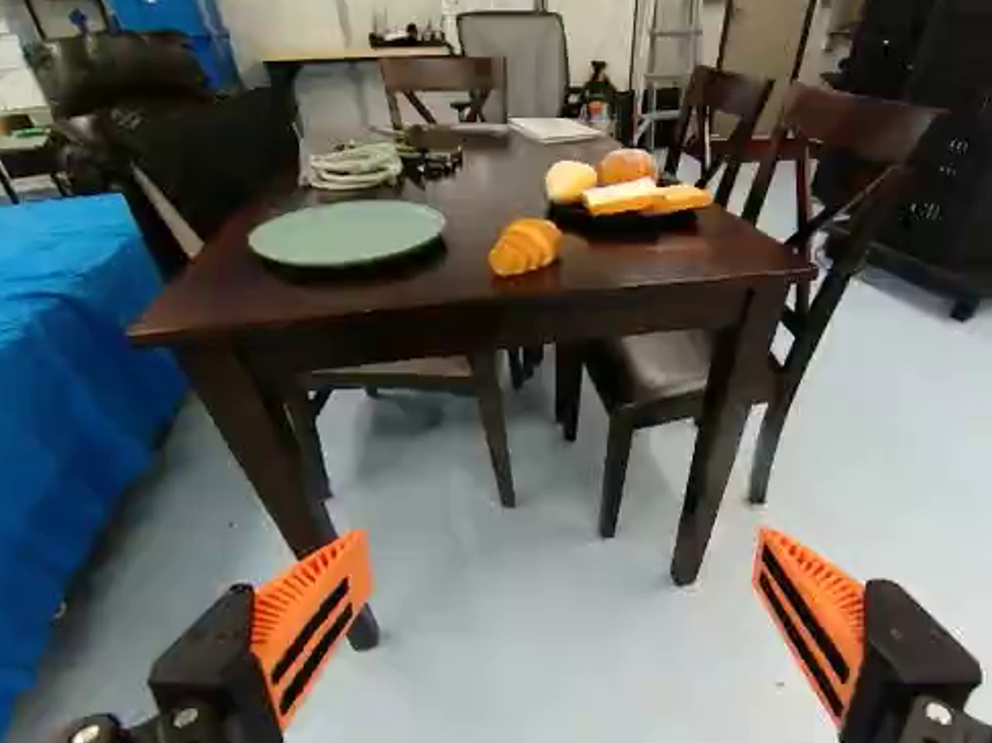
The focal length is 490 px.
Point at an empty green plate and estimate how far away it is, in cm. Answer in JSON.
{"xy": [349, 235], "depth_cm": 67.4}
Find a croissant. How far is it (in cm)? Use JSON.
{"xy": [524, 247], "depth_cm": 58.3}
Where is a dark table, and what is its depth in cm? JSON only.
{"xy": [479, 304], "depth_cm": 55.7}
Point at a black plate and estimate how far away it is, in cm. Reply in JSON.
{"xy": [591, 218], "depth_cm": 74.5}
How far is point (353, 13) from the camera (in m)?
3.282
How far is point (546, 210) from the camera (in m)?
0.795
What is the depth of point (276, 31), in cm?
321.8
